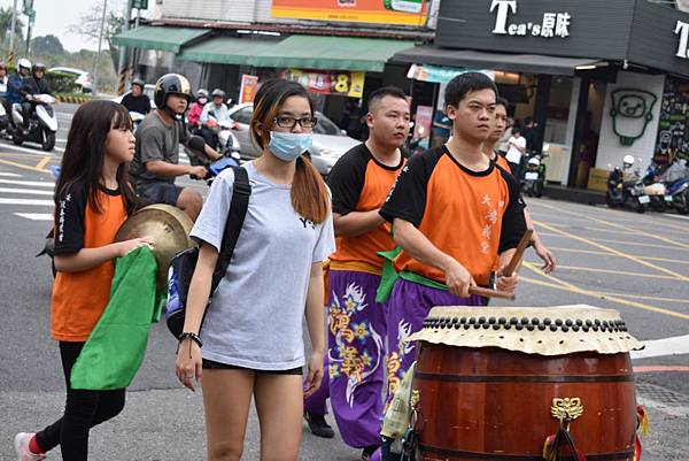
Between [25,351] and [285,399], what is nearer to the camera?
[285,399]

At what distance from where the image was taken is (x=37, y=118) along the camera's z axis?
2122cm

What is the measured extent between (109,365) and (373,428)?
69.7 inches

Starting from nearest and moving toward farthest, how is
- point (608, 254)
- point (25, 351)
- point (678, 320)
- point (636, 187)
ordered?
1. point (25, 351)
2. point (678, 320)
3. point (608, 254)
4. point (636, 187)

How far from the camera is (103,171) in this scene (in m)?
4.45

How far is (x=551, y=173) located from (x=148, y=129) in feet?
74.1

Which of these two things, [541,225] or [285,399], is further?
[541,225]

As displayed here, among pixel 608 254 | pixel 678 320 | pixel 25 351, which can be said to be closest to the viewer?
pixel 25 351

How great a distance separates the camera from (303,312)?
13.7 ft

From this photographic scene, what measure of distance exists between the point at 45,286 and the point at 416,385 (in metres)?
6.08

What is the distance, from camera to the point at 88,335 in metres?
4.36

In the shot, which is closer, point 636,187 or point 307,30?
point 636,187

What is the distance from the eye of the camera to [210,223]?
12.6 ft

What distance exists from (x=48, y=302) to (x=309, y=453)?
11.8 ft

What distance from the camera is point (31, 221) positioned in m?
12.6

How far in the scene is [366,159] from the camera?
5.86 metres

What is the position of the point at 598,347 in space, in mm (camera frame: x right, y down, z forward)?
(791, 364, 3510)

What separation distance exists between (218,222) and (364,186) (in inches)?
79.6

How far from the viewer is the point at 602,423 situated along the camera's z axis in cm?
350

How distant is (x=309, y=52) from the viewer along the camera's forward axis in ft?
108

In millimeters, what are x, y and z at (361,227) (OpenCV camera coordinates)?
(83, -17, 5613)

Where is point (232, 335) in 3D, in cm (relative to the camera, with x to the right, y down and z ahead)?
(-38, 36, 388)

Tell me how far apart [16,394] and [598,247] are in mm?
11502
